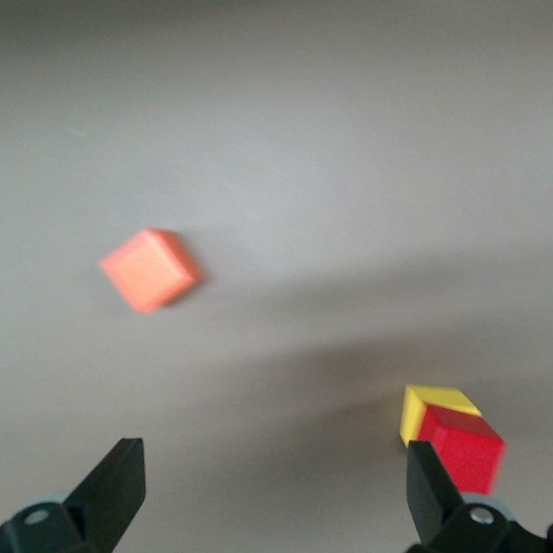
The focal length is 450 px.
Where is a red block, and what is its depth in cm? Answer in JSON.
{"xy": [469, 448], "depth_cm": 32.5}
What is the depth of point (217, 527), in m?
0.425
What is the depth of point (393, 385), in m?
0.411
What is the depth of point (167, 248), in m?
0.355
